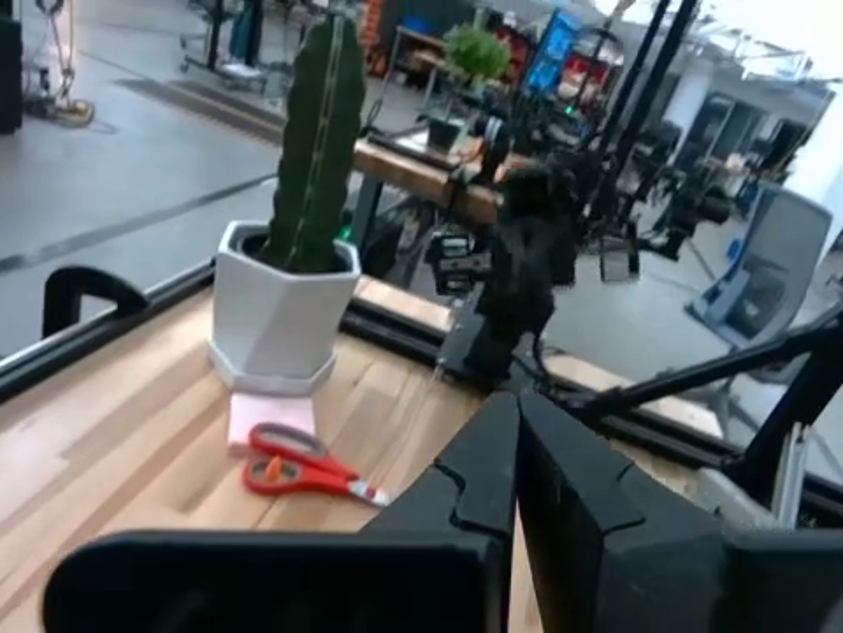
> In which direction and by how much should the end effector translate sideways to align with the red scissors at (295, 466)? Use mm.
It comes to 166 millimeters to the left.
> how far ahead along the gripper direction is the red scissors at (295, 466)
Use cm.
Around 32.5 centimeters forward.
